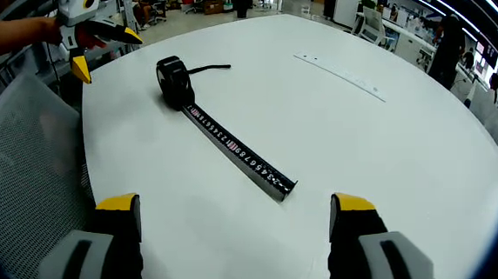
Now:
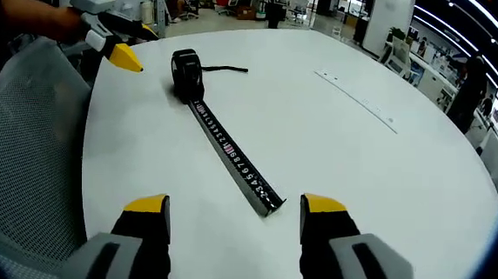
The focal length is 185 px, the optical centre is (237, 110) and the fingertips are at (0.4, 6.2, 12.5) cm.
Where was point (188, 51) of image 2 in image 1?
[172, 59]
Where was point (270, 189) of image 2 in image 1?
[280, 175]
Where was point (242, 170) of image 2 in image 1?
[250, 163]
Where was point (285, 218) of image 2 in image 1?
[298, 199]
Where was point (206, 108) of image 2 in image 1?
[201, 110]
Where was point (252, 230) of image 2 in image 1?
[267, 217]
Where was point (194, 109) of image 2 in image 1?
[189, 114]
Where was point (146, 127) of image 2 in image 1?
[143, 138]
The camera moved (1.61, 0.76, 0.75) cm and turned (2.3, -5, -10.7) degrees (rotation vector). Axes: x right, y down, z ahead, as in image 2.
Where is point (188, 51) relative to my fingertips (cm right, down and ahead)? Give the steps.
In image 1: (172, 59)
Lens distortion: too large to triangulate
Depth ≈ 30.8 cm
Right of the camera ≈ -8.6 cm
Down from the camera ≈ -10.5 cm
From the fingertips = (right, down, depth) - fingertips = (-8.6, -10.5, 30.8) - (0.4, 6.2, 12.5) = (-9.0, -16.7, 18.3) cm
Between the fingers? no
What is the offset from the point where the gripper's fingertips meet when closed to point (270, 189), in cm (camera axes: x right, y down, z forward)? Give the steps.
In image 1: (280, 175)
Lens distortion: small
Without the rotation = (280, 175) rotated by (-2.3, 5, 10.7) degrees = (284, 194)
Shift in x = 284 - 270 = 14 px
Pixels from centre = 284 - 237 = 47 px
Depth = (focal length * move right - pixels from centre * move ahead) / shift = (185 * 1.61 - 47 * 0.75) / 14 = (297.85 - 35.25) / 14 = 262.6 / 14 = 18.8 cm
Right of the camera ≈ 3.6 cm
Down from the camera ≈ 8.8 cm
From the fingertips = (right, down, depth) - fingertips = (3.6, 8.8, 18.8) - (0.4, 6.2, 12.5) = (3.2, 2.6, 6.3) cm
Between the fingers? no
